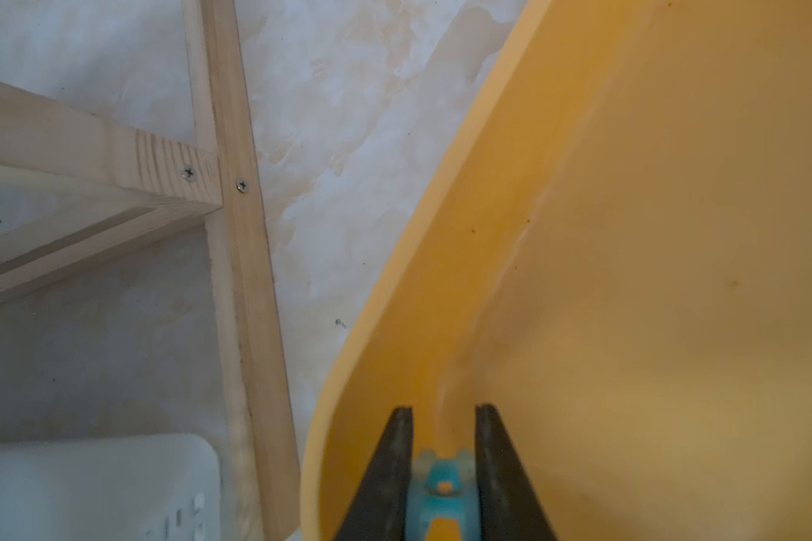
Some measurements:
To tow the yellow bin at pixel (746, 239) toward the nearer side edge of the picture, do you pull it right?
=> yes
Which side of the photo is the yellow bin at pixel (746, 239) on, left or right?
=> right
